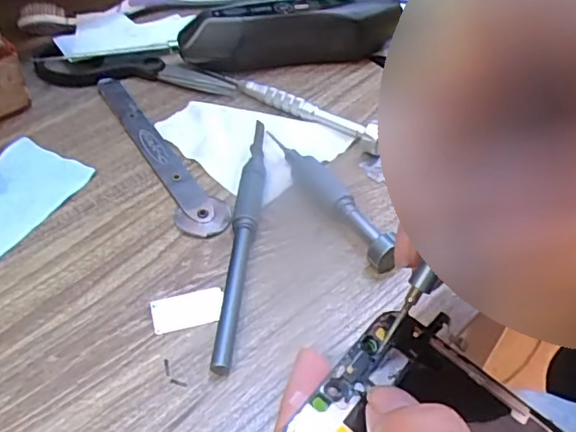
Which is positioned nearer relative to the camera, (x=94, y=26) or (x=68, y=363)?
(x=68, y=363)

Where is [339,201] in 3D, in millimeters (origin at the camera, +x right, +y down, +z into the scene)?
(25, -7, 280)

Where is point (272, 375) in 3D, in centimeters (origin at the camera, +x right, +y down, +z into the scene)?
(-0.6, 6.4, 23.0)

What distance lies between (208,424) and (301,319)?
2.34 inches

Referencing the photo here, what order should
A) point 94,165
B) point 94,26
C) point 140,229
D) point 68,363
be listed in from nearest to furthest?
point 68,363
point 140,229
point 94,165
point 94,26

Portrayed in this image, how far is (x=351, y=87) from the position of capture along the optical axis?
0.366 metres

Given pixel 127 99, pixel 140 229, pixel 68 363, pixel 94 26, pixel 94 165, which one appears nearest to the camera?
pixel 68 363

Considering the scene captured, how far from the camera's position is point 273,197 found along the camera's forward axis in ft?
0.961

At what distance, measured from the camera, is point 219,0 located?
16.95 inches

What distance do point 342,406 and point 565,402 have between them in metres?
0.281

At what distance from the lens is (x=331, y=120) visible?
32.8cm

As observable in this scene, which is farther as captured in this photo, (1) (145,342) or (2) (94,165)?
(2) (94,165)

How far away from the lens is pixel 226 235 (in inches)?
10.94

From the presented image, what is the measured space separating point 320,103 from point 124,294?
17.4 centimetres

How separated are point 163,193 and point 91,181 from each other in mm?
41

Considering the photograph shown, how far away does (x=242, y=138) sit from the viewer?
1.038 ft

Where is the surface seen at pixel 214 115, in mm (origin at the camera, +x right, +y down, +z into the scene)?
(-43, -59, 337)

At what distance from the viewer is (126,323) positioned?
24.4 centimetres

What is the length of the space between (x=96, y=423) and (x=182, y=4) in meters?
0.319

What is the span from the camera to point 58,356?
0.233m

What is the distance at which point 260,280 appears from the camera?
26.3 centimetres

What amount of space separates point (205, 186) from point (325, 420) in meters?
0.160

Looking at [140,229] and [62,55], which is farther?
[62,55]
